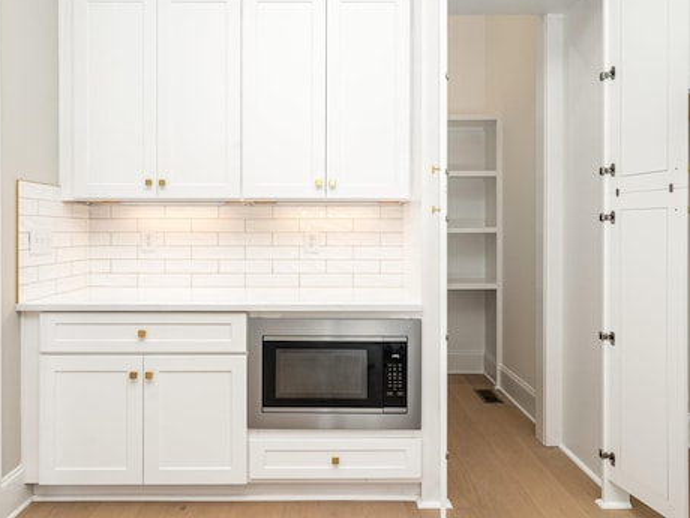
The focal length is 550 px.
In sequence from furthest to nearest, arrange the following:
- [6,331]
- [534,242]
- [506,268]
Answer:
[506,268] → [534,242] → [6,331]

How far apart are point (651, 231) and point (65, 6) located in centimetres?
293

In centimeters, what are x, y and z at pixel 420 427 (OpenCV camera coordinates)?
(34, 76, 254)

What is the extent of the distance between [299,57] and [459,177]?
90.4 inches

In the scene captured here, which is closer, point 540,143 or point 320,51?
point 320,51

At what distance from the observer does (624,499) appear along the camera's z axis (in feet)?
8.47

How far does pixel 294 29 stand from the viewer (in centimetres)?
275

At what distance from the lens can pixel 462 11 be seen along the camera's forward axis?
303 cm

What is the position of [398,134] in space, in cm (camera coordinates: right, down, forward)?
(27, -63, 277)

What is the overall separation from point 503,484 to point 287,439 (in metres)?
1.11

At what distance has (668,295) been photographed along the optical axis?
2236 millimetres

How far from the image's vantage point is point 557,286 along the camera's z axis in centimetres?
317

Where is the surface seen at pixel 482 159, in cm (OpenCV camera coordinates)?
(116, -84, 471)

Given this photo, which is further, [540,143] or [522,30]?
[522,30]

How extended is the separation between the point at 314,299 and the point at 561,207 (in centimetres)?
155

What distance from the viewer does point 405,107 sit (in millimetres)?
2762

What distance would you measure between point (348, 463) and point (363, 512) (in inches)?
8.4

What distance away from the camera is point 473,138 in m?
4.72

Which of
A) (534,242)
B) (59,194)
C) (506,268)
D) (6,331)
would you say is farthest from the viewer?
(506,268)

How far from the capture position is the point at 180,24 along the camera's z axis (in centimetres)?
273

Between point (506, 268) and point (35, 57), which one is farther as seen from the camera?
point (506, 268)

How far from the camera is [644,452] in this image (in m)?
2.38

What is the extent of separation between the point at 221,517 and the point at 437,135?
195cm
